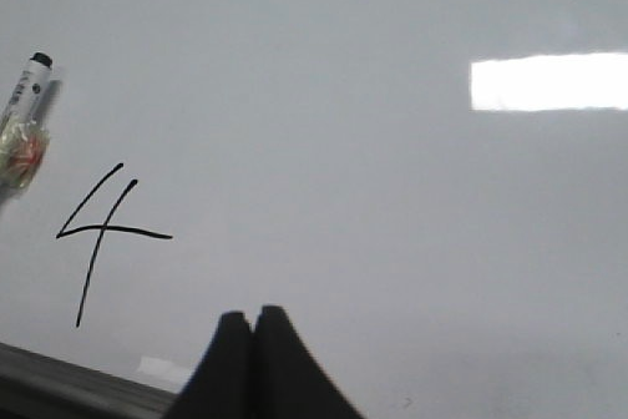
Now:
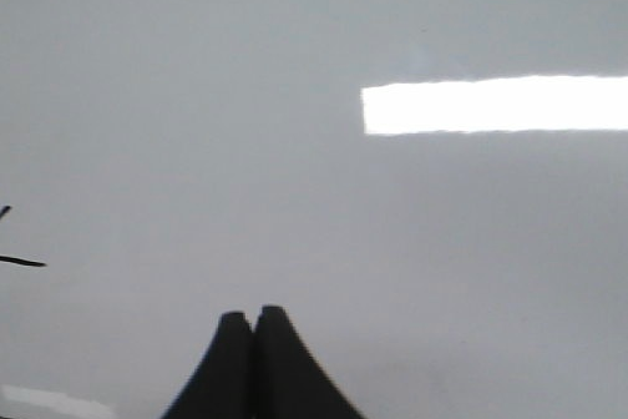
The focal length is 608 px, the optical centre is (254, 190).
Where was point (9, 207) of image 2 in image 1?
[136, 180]
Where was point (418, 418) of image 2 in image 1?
[566, 414]
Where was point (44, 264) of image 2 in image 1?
[171, 237]
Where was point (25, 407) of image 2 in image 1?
[156, 373]
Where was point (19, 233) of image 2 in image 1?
[145, 206]
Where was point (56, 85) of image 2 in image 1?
[178, 60]
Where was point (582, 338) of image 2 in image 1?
out of view
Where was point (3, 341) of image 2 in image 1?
[134, 309]
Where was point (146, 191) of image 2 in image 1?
[269, 167]
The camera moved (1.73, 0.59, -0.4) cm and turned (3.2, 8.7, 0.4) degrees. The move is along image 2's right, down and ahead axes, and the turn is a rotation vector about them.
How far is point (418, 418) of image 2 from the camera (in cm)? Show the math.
Match in image 1: (566, 414)
Lens distortion: small
Corrected for the turn = (566, 414) rotated by (-3.2, -8.7, -0.4) degrees = (464, 436)
Parallax in x = 464 - 418 = 46 px
Pixels from centre = 464 - 254 = 210 px
Depth = (focal length · move right - pixels from centre · move ahead) / parallax = (608 · 1.73 - 210 · (-0.4)) / 46 = (1051.84 - (-84)) / 46 = 1135.84 / 46 = 24.7 cm
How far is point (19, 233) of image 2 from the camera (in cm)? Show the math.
Match in image 1: (145, 206)
Lens distortion: small
Corrected for the turn = (145, 206) rotated by (-3.2, -8.7, -0.4) degrees = (46, 243)
Parallax in x = 46 - 19 = 27 px
Pixels from centre = 46 - 254 = -208 px
Depth = (focal length · move right - pixels from centre · move ahead) / parallax = (608 · 1.73 - (-208) · (-0.4)) / 27 = (1051.84 - 83.2) / 27 = 968.64 / 27 = 35.9 cm
